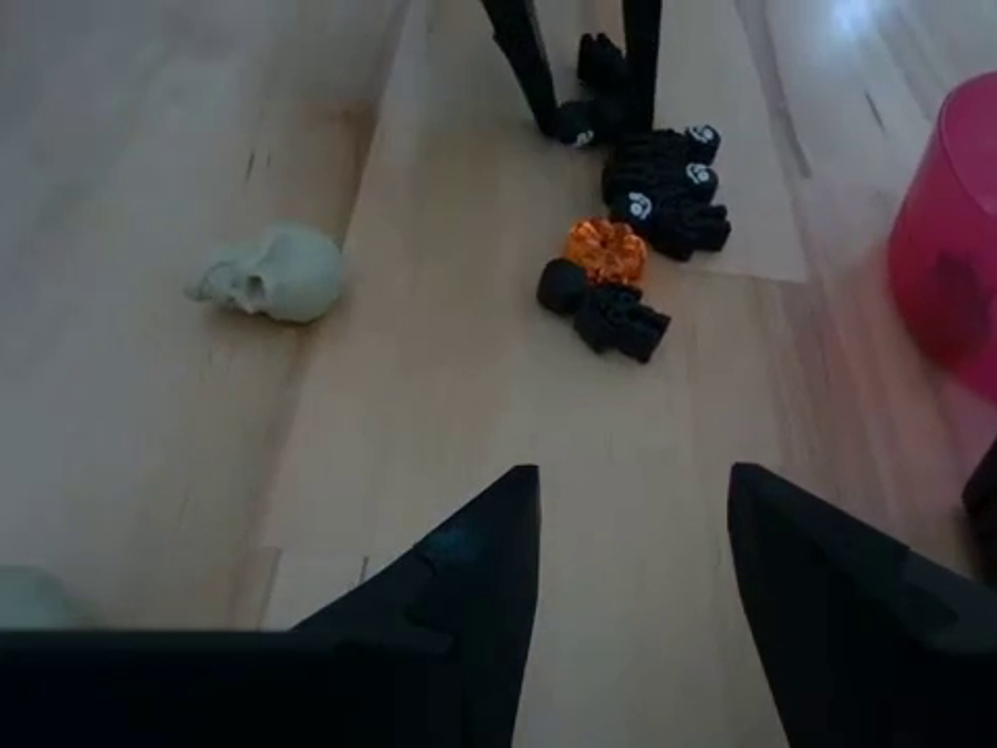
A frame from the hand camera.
- Sideways and up-down adjustment to point the claw at the pale skull seen at [273, 277]? I need it in cm.
- left 7.7 cm; up 2.4 cm
- Would the gripper still be short of the pale skull seen at [273, 277] after advancing 4 cm in the direction it points?
- yes
